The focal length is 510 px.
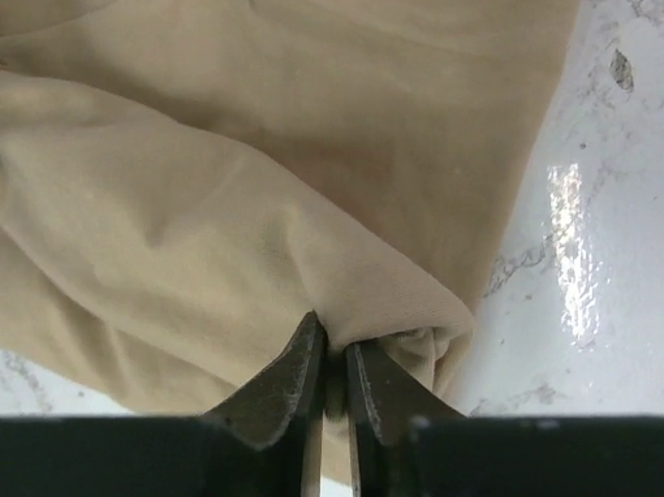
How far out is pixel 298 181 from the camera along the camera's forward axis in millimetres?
167

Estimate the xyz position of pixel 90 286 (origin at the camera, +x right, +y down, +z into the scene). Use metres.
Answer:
(-0.090, 0.014, 0.190)

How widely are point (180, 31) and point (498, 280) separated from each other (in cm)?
15.1

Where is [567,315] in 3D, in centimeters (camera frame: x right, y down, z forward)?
(8.8, 2.5, 18.8)

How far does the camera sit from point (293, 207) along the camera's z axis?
0.510ft

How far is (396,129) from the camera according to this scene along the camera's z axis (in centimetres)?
17.9

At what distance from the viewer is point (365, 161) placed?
0.609 ft

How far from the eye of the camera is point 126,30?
7.74 inches

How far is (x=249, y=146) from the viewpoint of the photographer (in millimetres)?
195

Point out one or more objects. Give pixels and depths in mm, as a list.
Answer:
- tan t-shirt [251,138]: 194 mm

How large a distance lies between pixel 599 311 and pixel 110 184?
0.588 ft

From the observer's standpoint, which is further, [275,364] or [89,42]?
[89,42]

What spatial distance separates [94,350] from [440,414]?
0.597ft

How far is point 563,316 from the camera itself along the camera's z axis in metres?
0.188

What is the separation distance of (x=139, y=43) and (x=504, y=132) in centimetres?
14.0

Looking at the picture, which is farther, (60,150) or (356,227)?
(60,150)

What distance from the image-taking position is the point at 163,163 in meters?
0.174
